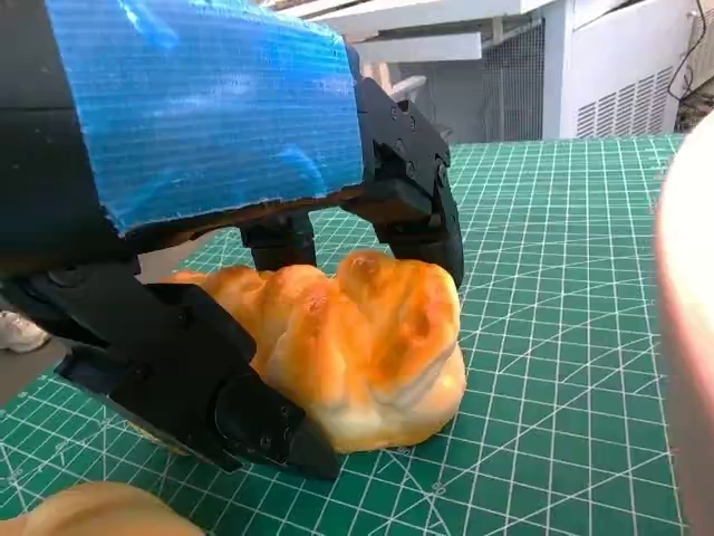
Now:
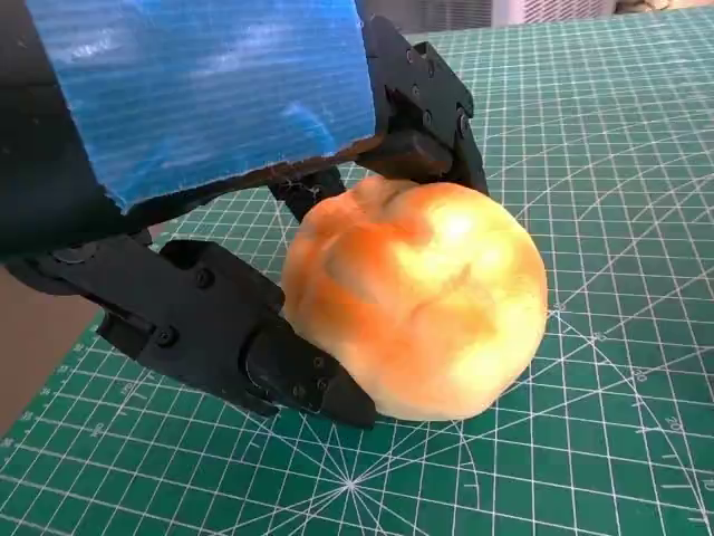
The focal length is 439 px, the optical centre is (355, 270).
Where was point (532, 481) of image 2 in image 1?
out of view
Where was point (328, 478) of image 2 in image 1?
out of view
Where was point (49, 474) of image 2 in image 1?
out of view
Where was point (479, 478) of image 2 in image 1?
out of view
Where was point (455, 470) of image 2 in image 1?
out of view
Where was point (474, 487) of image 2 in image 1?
out of view
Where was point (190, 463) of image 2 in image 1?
out of view
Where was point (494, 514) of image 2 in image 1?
out of view
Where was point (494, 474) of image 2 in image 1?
out of view
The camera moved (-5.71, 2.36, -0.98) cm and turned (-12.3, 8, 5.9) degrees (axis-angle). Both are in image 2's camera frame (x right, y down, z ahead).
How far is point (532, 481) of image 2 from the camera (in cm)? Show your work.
In image 1: out of view, so can't triangulate
Depth by eye ~ 17.4 cm
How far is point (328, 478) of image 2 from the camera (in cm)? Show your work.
In image 1: out of view, so can't triangulate
Depth by eye ~ 19.1 cm
